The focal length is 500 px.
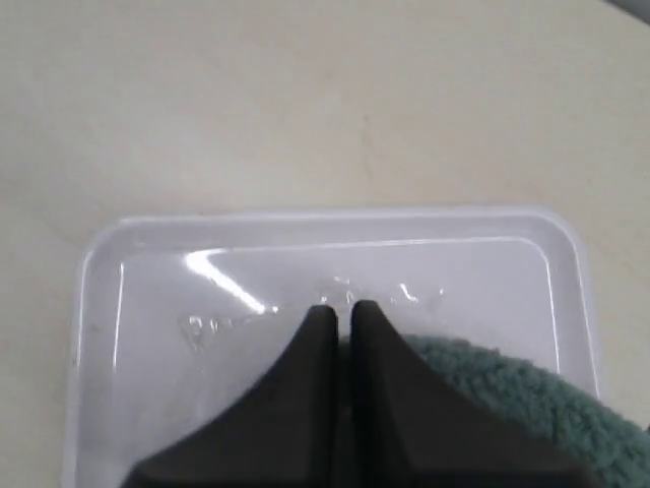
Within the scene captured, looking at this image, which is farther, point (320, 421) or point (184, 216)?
point (184, 216)

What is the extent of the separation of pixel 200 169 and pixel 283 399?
0.722ft

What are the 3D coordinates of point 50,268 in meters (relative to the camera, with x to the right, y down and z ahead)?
(-0.143, 0.024, 0.263)

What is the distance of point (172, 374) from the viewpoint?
254 mm

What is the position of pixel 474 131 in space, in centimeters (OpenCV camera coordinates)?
(8.7, -5.3, 29.1)

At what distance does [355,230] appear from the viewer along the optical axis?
274 millimetres

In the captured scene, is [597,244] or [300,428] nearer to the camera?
[300,428]

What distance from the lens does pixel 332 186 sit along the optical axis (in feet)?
0.917

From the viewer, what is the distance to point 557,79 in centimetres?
30.0

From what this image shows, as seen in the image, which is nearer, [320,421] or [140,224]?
[320,421]

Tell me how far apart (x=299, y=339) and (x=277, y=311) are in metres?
0.171

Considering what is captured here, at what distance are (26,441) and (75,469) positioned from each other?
1.08 inches

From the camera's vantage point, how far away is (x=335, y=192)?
10.98 inches

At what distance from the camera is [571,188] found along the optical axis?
0.286 metres

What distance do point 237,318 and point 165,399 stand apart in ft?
0.170

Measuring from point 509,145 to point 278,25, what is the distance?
0.153 m

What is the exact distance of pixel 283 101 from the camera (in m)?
0.290

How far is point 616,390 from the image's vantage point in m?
0.263

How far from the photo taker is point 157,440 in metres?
0.248

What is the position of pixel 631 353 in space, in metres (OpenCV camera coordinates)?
(0.162, 0.069, 0.268)

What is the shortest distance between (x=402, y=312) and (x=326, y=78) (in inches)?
5.55
